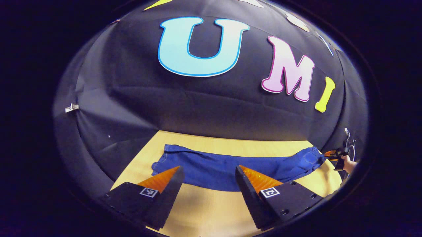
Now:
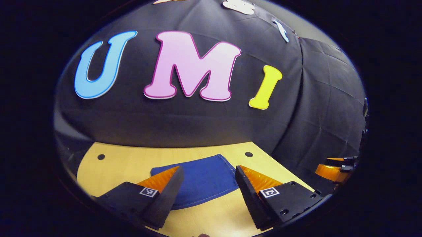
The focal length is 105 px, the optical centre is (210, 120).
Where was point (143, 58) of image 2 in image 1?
[260, 52]
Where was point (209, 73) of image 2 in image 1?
[301, 79]
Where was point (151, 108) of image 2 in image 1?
[261, 99]
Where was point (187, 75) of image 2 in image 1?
[290, 78]
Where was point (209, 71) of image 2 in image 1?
[301, 77]
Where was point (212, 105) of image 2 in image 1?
[297, 104]
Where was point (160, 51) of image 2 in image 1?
[274, 52]
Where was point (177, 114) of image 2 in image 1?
[276, 108]
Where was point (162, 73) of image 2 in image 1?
[276, 72]
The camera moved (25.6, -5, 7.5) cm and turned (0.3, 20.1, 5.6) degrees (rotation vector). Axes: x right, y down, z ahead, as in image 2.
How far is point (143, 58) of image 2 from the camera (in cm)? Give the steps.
Match in image 1: (260, 52)
Lens distortion: too large to triangulate
Depth ≈ 22.6 cm
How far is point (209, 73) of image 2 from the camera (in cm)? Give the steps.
Match in image 1: (301, 79)
Lens distortion: too large to triangulate
Depth ≈ 34.0 cm
